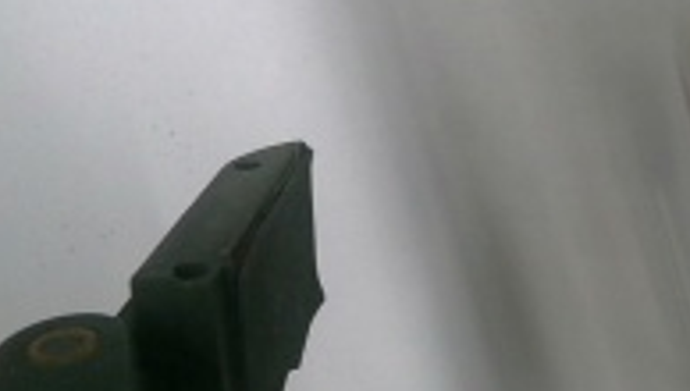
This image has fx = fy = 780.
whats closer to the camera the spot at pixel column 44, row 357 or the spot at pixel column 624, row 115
the spot at pixel column 44, row 357
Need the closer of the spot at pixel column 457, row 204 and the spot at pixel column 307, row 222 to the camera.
the spot at pixel column 307, row 222
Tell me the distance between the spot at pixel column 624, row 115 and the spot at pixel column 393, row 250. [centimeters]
6.8cm
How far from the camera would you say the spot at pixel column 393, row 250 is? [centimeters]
19.5cm
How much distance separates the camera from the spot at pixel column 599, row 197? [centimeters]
19.1cm
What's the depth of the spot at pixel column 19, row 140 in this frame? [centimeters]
19.7cm
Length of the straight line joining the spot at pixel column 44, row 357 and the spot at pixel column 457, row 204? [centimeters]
13.3cm
